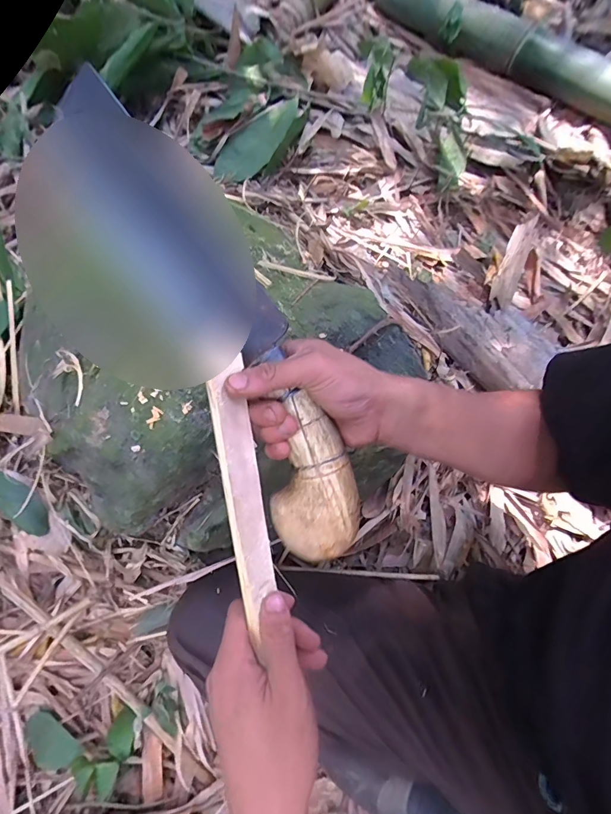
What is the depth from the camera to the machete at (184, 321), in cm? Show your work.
Edge pixels: (25, 156), (358, 489)
Real size across the view ≈ 35.0 cm
Size in the image = √((358 − 25)² + (489 − 156)²) = 471 px
Focal length ≈ 400 px
Depth = focal length × real size / size in the image = 400 × 35.0 / 471 = 29.7 cm
